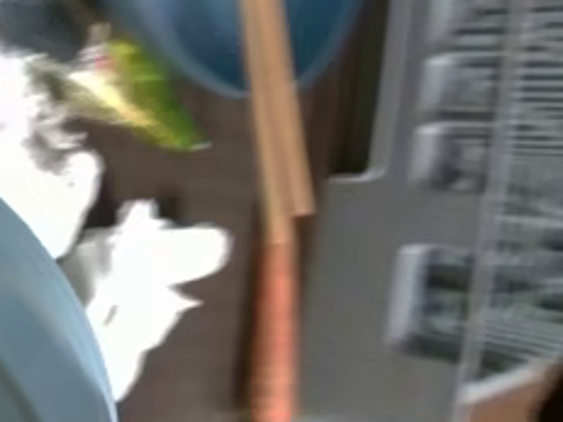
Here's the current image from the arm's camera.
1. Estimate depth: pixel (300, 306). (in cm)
I'd say 50.7 centimetres.
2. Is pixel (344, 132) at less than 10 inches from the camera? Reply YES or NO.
NO
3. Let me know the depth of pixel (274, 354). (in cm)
Around 43.7 centimetres.
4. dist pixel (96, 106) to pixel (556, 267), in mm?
Roughly 722 millimetres in a straight line.
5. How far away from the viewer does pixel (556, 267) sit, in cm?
Roughly 90.7 centimetres from the viewpoint.
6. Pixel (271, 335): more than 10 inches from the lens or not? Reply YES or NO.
YES
